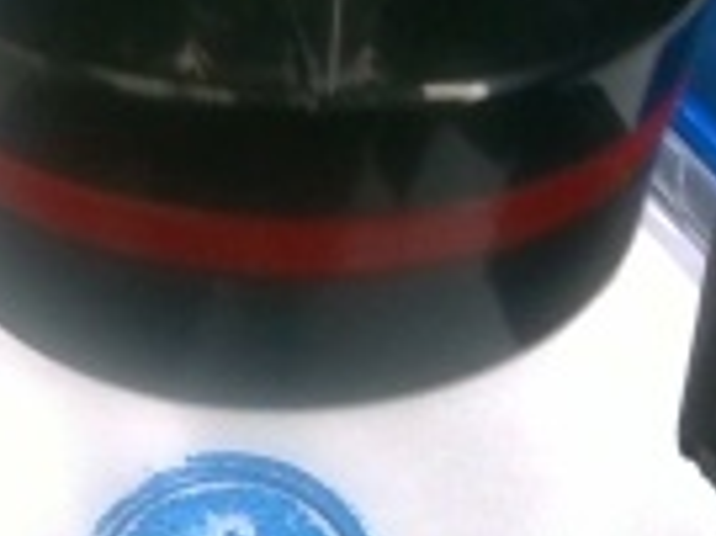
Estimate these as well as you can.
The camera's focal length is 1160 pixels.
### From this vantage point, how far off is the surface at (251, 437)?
0.173 meters

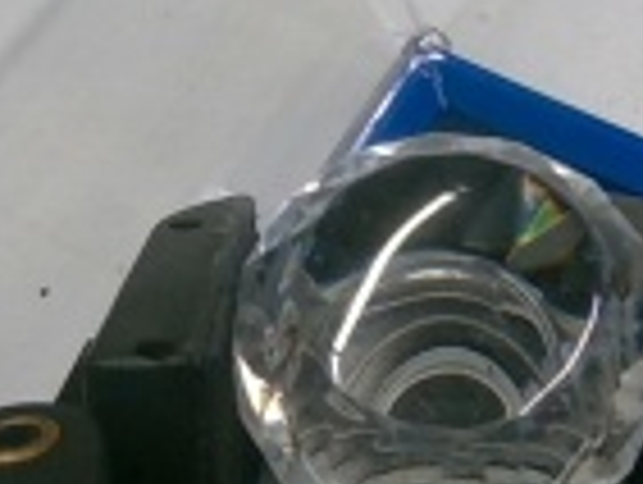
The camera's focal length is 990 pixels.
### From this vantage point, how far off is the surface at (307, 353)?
0.088 meters

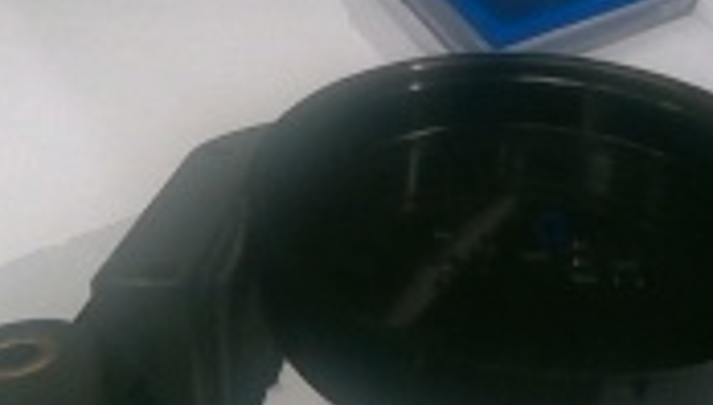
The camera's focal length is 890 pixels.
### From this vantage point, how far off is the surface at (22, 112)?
0.226 meters

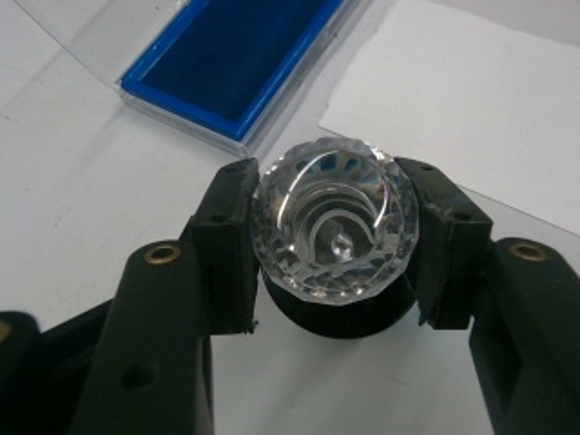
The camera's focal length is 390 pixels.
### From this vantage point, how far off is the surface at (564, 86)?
0.190 meters

